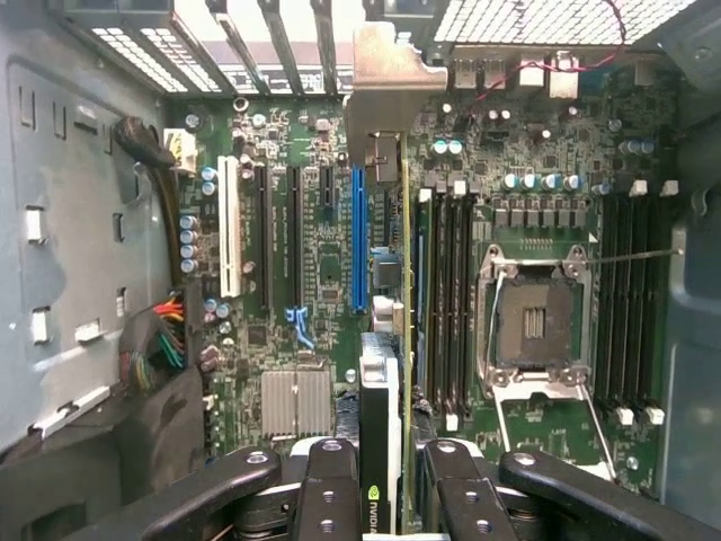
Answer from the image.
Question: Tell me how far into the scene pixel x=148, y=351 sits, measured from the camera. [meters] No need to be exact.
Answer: 0.23 meters

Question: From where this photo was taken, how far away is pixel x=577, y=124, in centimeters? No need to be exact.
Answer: 28 centimeters

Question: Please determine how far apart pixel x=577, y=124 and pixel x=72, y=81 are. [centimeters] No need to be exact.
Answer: 28 centimeters

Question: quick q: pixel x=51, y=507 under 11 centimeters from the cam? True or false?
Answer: false

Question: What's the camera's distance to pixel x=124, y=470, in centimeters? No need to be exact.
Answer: 18 centimeters

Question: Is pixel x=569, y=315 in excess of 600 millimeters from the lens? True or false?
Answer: false

